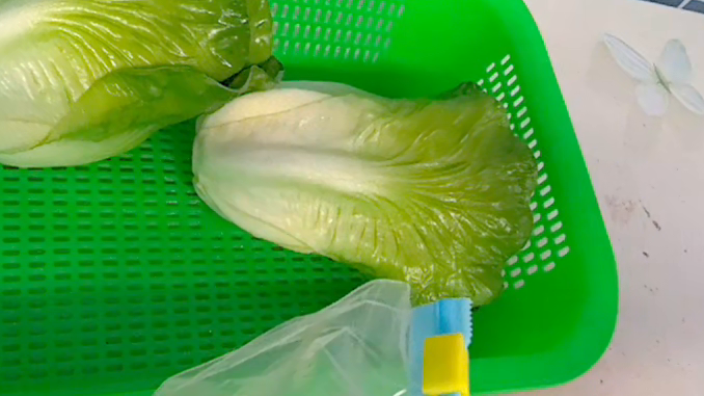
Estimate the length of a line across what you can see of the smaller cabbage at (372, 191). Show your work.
Real size ≈ 17.3 cm
Endpoints: (194, 186), (533, 197)
Apparent size = √((533 − 194)² + (197 − 186)²) = 339 px
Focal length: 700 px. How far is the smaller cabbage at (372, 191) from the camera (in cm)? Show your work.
Depth = focal length × real size ÷ apparent size = 700 × 17.3 ÷ 339 = 35.7 cm
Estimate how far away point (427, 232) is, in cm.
34.9
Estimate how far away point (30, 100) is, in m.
0.318
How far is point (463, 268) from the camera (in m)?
0.354
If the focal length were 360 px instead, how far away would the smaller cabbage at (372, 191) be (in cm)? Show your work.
Depth = focal length × real size ÷ apparent size = 360 × 17.3 ÷ 339 = 18.4 cm
